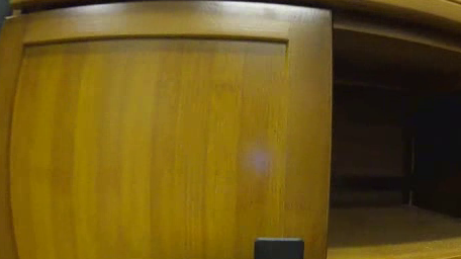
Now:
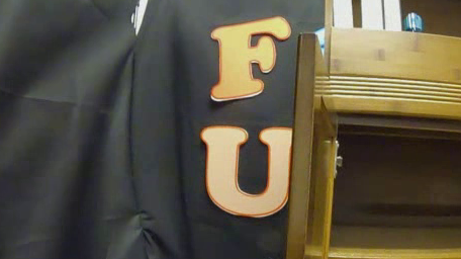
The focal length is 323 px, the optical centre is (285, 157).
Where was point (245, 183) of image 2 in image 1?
hidden
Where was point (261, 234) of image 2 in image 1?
hidden
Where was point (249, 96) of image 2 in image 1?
hidden
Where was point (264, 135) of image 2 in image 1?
hidden
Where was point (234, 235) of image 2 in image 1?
hidden
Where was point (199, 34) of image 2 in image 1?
out of view
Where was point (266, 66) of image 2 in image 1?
hidden
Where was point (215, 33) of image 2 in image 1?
out of view
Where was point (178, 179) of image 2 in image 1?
out of view
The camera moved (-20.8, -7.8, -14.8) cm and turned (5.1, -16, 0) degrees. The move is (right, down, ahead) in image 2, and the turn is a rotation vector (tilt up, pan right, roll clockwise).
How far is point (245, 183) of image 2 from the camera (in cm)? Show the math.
In image 1: hidden, so can't triangulate
Estimated depth ≈ 97.7 cm
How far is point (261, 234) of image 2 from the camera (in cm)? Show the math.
In image 1: hidden, so can't triangulate
Estimated depth ≈ 97.8 cm
